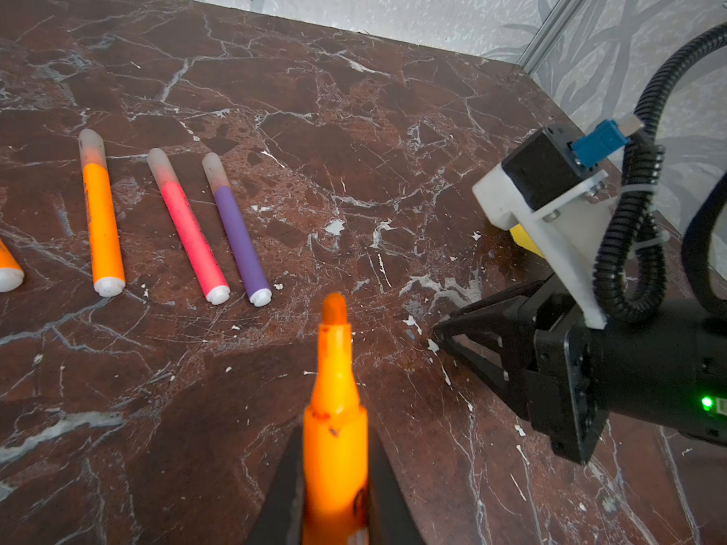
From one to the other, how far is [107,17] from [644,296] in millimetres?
514

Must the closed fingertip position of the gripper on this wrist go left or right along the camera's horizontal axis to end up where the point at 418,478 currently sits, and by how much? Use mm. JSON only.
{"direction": "right", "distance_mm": 42}

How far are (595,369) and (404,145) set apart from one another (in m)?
0.29

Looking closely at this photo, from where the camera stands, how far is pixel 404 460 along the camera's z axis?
0.20 meters

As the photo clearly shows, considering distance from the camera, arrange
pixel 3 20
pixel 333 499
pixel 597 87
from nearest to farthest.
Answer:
pixel 333 499 < pixel 3 20 < pixel 597 87

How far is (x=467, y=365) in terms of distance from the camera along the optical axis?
0.23 metres

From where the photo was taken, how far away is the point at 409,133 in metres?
0.40

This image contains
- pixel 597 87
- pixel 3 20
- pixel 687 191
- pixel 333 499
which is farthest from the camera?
pixel 597 87

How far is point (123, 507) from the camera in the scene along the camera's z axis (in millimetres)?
136

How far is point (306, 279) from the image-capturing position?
23.5cm

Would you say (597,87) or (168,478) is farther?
(597,87)

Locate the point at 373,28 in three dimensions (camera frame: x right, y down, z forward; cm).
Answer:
(1.5, -40.5, 54.6)

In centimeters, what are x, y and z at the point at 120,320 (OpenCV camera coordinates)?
(-14.8, 2.7, 17.3)

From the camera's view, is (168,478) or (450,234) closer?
(168,478)

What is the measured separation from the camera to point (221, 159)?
0.27m

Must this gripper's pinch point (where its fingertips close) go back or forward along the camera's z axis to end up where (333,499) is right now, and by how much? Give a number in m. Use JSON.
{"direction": "back", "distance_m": 0.031}

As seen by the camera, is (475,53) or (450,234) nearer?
(450,234)

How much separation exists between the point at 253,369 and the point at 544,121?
62.1 centimetres

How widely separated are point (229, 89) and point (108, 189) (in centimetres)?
17.7

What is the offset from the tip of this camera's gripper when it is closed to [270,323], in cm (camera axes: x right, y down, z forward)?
(-5.6, -1.8, 11.3)

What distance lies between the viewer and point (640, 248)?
151mm

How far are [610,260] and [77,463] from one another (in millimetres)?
260

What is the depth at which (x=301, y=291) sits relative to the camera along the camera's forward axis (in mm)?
229

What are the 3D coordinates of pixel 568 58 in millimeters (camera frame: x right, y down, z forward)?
(423, -419, 679)

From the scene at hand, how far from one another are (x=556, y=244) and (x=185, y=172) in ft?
0.87

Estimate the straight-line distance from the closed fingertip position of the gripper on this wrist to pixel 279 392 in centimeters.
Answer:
10.5

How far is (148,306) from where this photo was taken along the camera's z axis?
0.18m
